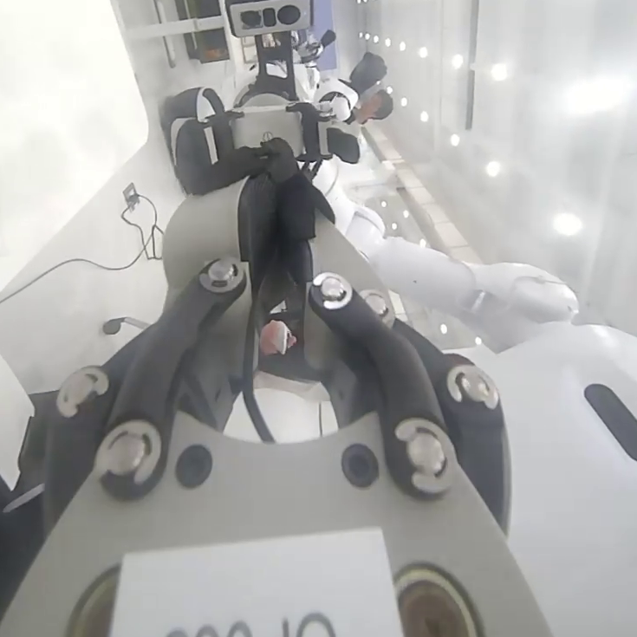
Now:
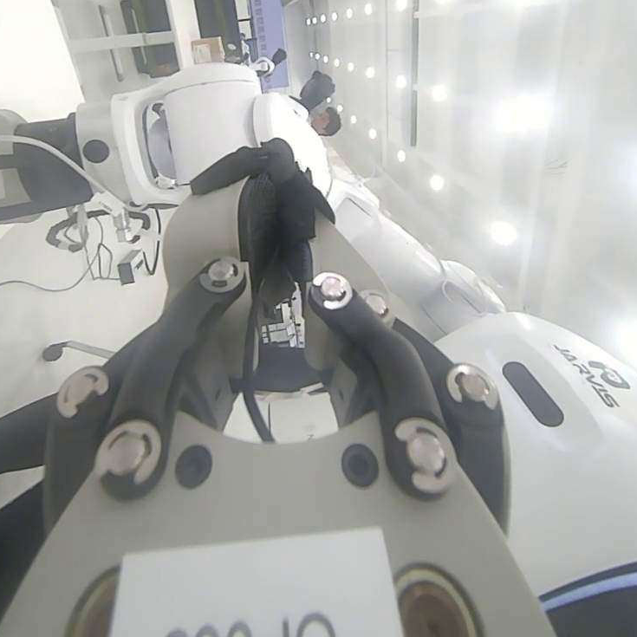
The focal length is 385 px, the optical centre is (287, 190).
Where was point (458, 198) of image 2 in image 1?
[517, 186]
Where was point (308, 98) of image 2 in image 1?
[358, 81]
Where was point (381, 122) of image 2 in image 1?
[434, 105]
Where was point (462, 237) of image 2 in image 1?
[520, 228]
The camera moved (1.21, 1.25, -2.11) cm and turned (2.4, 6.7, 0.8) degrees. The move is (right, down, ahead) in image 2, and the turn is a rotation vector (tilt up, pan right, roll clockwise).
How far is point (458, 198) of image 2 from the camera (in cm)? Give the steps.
Same point in image 1: (517, 186)
Lens distortion: small
Corrected for the turn = (517, 186) rotated by (-2.4, -6.7, -0.8) degrees = (460, 199)
Disparity in x = 460 − 458 = 2 px, too small to triangulate
Depth ≈ 585.9 cm
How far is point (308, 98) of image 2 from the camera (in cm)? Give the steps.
Same point in image 1: (358, 81)
Lens distortion: small
Corrected for the turn = (358, 81) rotated by (-2.4, -6.7, -0.8) degrees = (310, 99)
Disparity in x = 310 − 308 = 2 px, too small to triangulate
Depth ≈ 249.7 cm
